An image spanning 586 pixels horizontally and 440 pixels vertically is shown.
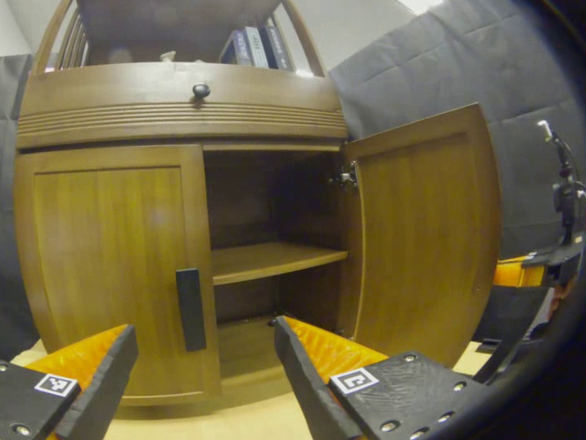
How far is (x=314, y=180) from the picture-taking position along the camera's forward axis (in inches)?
23.13

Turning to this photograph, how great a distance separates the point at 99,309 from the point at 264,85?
1.641 feet

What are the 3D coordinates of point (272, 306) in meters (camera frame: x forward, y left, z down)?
(0.829, 0.049, 0.324)

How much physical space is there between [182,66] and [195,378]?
0.619 metres

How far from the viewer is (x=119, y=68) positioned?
0.279m

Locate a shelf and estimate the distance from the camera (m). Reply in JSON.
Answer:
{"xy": [272, 261], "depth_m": 0.483}

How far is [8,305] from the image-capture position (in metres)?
0.450

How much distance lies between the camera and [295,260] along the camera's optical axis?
1.578ft

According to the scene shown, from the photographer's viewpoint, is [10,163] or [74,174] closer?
[74,174]

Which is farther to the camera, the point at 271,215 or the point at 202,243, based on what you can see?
the point at 271,215

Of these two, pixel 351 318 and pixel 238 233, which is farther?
pixel 238 233

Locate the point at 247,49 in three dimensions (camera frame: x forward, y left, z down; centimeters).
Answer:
(57.4, 8.3, -52.6)

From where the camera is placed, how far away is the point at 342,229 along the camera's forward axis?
20.69 inches

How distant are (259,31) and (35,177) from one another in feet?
2.541

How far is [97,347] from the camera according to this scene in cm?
9.3

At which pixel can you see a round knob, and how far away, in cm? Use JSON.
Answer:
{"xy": [200, 91], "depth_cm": 33.6}

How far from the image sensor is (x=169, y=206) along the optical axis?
0.326m

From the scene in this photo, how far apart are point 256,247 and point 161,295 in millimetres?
340

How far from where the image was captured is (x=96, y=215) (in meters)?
0.270
